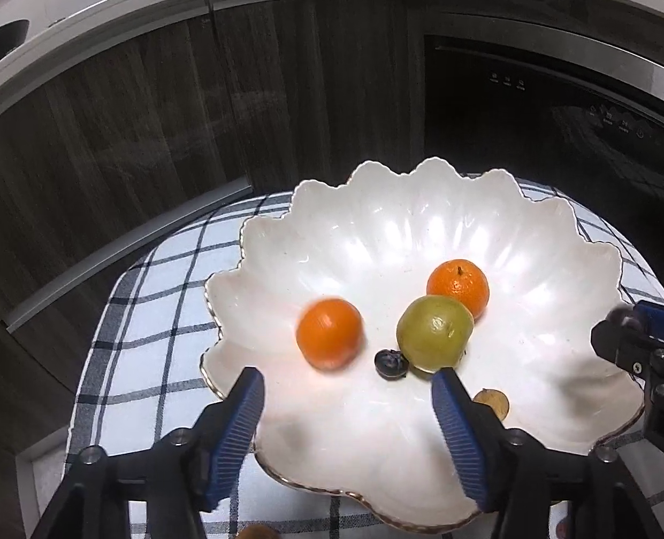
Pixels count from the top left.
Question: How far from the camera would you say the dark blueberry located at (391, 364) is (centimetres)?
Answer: 19.4 cm.

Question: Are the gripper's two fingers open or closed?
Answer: The gripper is open, with a wide gap between its fingers.

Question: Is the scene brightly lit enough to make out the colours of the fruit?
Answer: Yes, the lighting is bright enough to see the fruit colours clearly.

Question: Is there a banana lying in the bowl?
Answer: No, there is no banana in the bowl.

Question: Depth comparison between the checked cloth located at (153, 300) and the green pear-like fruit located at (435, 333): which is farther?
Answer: The checked cloth.

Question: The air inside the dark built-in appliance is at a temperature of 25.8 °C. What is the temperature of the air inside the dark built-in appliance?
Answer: The air inside the appliance is at 25.8 °C.

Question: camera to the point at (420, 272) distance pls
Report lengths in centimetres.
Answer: 27.2 cm.

